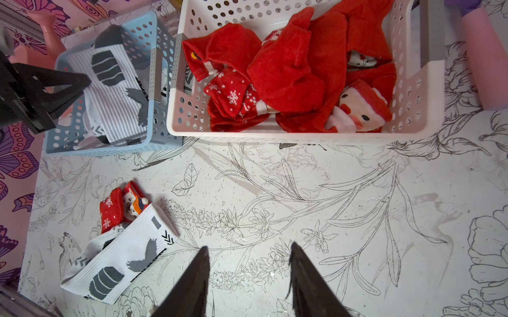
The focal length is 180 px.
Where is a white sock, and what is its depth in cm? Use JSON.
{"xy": [103, 280], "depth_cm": 32.1}
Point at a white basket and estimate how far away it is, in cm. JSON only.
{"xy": [417, 105], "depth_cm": 16.4}
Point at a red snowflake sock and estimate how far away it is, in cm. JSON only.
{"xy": [112, 206], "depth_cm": 36.0}
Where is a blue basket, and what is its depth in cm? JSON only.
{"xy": [159, 45], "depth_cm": 28.3}
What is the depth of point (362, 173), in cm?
23.3
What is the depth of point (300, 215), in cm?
25.4
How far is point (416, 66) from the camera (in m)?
0.176
